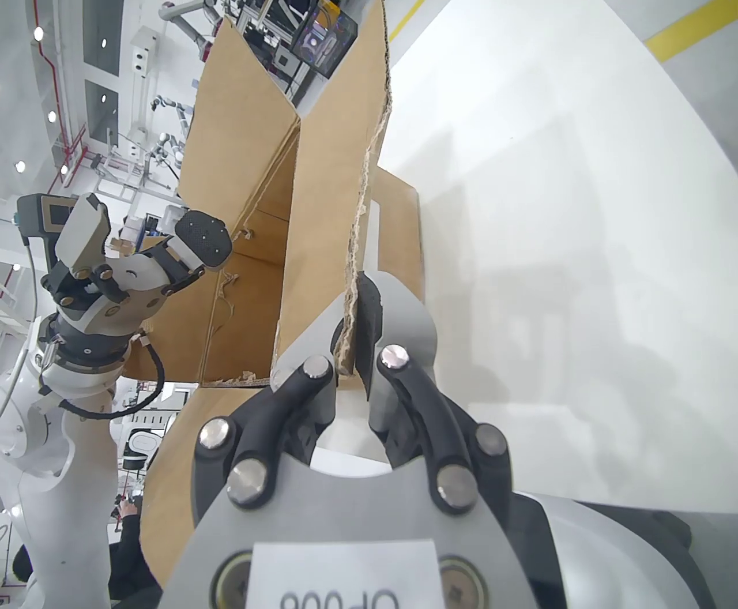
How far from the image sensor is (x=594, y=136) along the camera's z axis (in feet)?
0.626

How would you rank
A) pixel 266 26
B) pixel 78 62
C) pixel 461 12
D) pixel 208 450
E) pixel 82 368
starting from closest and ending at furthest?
pixel 208 450 < pixel 82 368 < pixel 461 12 < pixel 266 26 < pixel 78 62

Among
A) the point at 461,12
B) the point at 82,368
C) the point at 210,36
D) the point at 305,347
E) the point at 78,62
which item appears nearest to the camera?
the point at 305,347

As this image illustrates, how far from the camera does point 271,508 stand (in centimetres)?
5.2

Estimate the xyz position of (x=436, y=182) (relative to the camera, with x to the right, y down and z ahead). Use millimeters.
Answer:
(88, -128, 317)

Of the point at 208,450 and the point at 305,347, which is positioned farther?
the point at 305,347

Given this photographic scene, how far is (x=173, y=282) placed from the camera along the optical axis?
0.248m

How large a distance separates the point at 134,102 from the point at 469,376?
7382mm

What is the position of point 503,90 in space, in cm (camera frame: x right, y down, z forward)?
(14.5, -20.4, 26.4)

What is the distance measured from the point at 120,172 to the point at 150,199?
29.32 inches

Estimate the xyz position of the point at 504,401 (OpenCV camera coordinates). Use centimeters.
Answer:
(11.3, 8.4, 21.0)

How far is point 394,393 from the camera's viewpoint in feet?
0.247

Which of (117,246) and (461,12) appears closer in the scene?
(461,12)

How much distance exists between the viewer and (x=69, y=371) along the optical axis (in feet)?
0.700

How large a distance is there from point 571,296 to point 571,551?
16.1 centimetres

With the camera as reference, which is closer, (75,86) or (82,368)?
(82,368)

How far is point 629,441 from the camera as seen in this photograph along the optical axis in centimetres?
14.6

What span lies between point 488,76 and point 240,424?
380 mm

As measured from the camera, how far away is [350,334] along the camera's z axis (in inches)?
3.89

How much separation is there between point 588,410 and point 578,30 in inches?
12.12

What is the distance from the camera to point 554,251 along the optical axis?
202 millimetres

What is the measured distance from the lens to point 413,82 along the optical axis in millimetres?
393

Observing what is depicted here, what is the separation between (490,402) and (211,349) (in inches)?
16.30
